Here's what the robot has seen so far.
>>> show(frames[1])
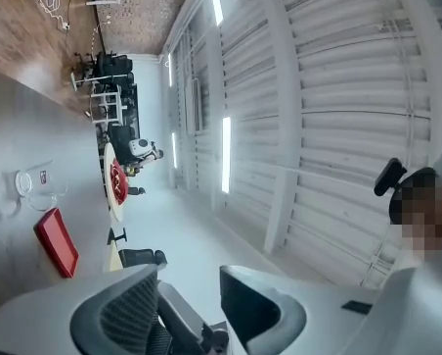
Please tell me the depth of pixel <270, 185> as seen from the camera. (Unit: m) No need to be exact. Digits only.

2.7

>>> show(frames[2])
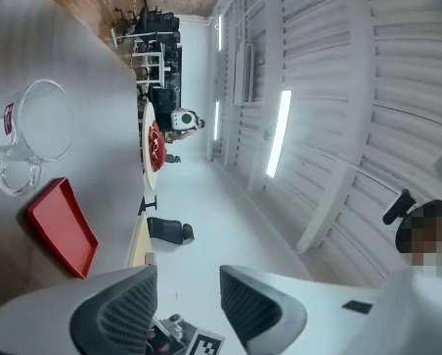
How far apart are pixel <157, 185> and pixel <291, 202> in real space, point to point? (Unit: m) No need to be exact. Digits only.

3.2

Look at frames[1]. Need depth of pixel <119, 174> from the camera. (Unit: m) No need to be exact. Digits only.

1.5

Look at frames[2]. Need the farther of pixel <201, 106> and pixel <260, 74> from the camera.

pixel <201, 106>

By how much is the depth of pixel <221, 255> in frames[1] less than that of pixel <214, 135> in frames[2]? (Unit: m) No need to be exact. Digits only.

3.0

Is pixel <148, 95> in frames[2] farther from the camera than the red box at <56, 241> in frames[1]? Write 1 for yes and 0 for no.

1

